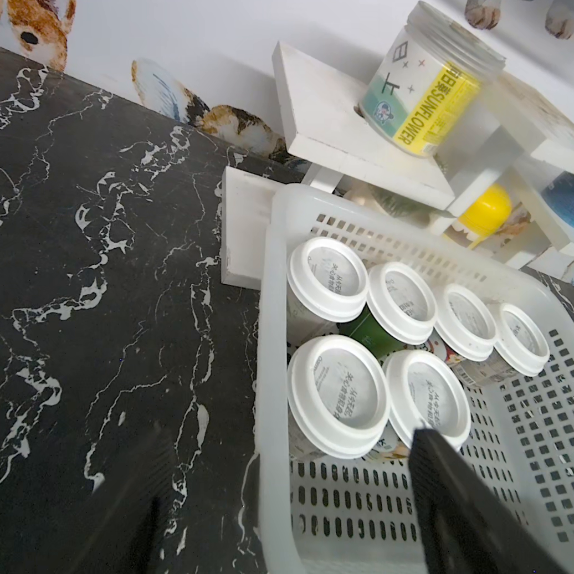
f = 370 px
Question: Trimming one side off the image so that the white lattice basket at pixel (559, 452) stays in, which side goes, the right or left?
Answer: left

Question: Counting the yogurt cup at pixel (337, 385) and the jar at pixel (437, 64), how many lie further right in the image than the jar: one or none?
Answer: none

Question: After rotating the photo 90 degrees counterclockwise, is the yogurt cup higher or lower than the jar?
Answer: lower

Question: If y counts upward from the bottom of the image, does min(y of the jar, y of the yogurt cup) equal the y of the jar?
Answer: no

